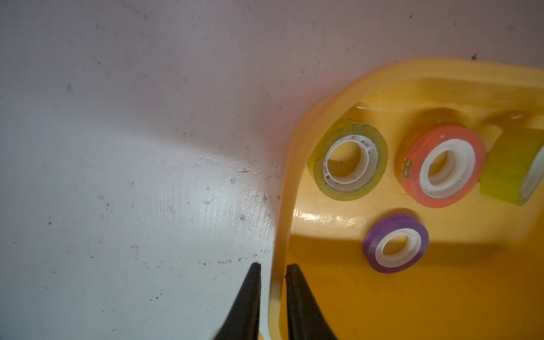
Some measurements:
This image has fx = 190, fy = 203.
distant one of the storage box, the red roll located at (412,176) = The red roll
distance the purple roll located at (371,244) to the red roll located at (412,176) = 0.06 m
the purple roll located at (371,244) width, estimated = 0.05 m
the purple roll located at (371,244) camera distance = 0.16 m
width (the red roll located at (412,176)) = 0.06 m
